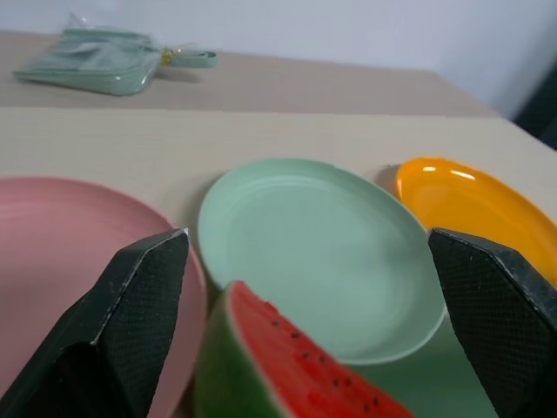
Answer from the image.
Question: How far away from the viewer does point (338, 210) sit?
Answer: 332mm

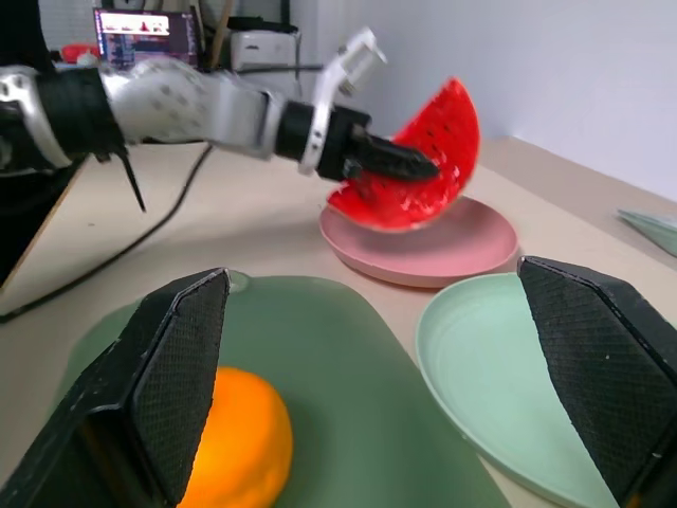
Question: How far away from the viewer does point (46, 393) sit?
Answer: 247mm

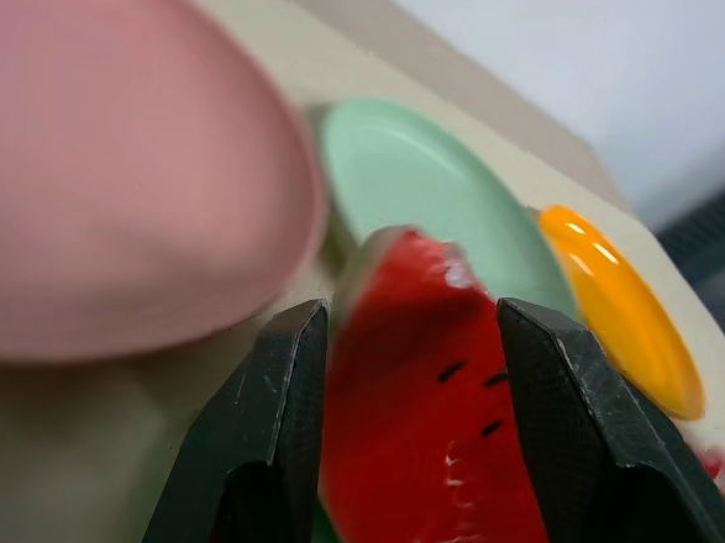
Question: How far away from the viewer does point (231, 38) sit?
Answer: 242mm

